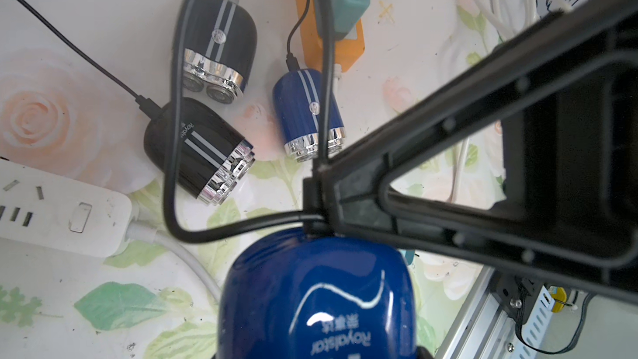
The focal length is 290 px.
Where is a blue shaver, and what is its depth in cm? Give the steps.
Pixel: (316, 355)
Endpoints: (217, 349), (415, 349)
Size in pixels = 415 - 217 = 198 px
Physical size ~ 5.0 cm
Distance = focal length * physical size / size in pixels = 290 * 5.0 / 198 = 7.3 cm
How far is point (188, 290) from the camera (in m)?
0.224
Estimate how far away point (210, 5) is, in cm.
22.2
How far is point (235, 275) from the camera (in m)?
0.074
